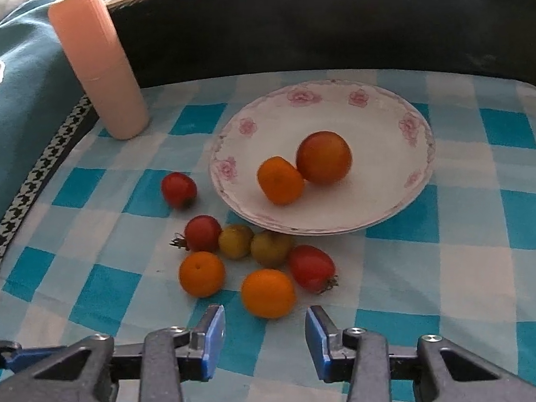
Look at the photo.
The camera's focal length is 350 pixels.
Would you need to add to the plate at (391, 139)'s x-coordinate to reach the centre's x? no
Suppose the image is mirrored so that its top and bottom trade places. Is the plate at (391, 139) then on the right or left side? right
